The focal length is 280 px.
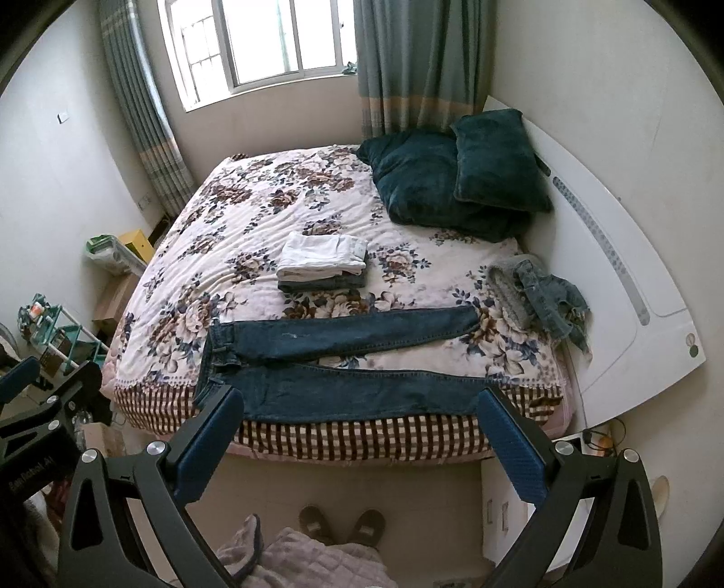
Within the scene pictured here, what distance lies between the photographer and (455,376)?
72.4 centimetres

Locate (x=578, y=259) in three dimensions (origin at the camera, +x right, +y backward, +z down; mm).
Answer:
(752, -741, -172)

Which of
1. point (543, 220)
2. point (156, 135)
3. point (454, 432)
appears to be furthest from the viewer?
point (156, 135)

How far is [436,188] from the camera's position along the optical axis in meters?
0.974

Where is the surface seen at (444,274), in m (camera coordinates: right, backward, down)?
(0.287, -0.931, -0.122)

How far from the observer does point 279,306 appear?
87.2cm

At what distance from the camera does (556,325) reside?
2.369 ft

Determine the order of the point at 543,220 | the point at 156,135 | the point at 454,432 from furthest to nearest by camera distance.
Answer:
the point at 156,135 → the point at 543,220 → the point at 454,432

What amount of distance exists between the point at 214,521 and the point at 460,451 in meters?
1.050

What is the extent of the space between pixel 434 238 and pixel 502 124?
0.660 meters

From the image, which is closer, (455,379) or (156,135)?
(455,379)

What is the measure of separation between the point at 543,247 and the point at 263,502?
153.6 cm

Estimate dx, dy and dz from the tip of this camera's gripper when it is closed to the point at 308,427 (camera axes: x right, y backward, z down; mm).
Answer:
(-136, -529, 266)

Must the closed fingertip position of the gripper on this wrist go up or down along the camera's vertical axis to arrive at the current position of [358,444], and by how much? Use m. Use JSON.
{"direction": "down", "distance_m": 0.305}

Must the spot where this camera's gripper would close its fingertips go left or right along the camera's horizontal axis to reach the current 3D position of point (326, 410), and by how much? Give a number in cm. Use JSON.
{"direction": "left", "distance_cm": 9.0}

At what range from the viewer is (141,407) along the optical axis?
632 millimetres

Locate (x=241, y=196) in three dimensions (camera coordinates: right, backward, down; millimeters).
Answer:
(-643, -1303, -607)

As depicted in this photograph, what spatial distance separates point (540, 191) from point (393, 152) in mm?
687

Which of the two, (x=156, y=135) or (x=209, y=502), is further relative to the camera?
(x=156, y=135)

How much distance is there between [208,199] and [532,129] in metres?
1.721

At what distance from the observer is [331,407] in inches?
26.89

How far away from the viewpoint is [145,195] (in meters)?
1.708

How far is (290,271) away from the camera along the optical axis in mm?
861

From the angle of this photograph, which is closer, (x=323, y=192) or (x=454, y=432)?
(x=454, y=432)

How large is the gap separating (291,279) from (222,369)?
359mm

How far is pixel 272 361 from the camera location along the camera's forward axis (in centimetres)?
75.3

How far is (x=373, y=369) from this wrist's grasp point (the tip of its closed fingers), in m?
0.634
